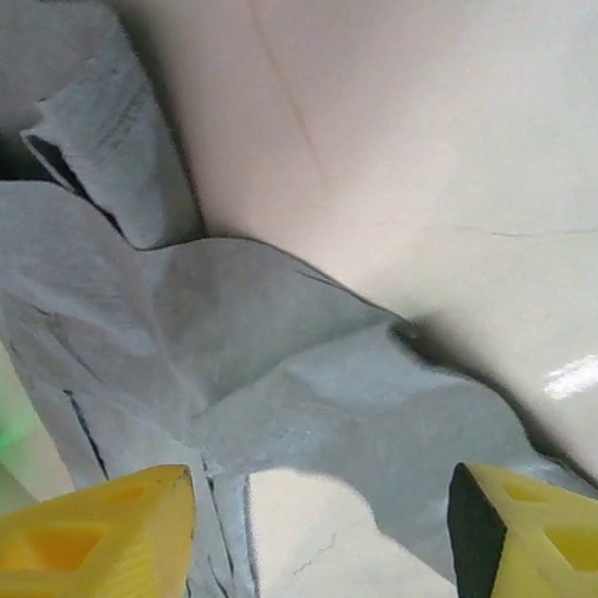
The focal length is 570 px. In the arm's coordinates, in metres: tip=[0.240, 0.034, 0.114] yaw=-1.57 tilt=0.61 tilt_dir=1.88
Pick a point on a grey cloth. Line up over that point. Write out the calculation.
Grey cloth: at (164, 347)
Where the gripper would land: (521, 231)
Offset right in the image ≈ -0.154 m
Offset up in the image ≈ -0.112 m
Image right, in the arm's axes = (cos(yaw), sin(yaw)) = (cos(-1.57), sin(-1.57)) = (0.001, -1.000)
Image up, in the arm's axes = (-sin(yaw), cos(yaw)) = (1.000, 0.001)
Move = offset right · image right + offset up · image up = -0.154 · (0.001, -1.000) + (-0.112) · (1.000, 0.001) = (-0.112, 0.154) m
Target = tip + move = (0.240, 0.034) + (-0.112, 0.154) = (0.128, 0.188) m
Distance to move = √((-0.112)² + 0.154²) = 0.190 m
Lined up already (within 0.02 m)? 0.190 ≥ 0.02, so no
